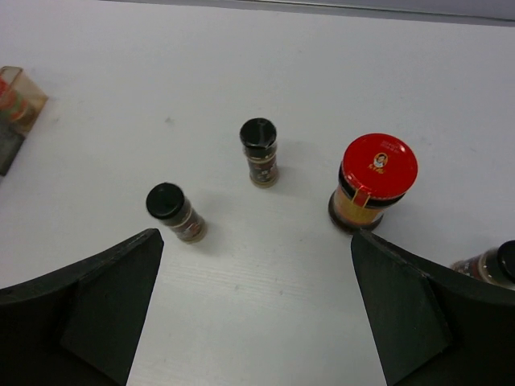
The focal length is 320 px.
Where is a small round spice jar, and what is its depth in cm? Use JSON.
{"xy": [378, 170], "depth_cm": 27.8}
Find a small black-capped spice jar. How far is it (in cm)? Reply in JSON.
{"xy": [169, 205], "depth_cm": 31.8}
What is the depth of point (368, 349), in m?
0.34
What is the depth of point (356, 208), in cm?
31.3
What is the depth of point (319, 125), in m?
0.46
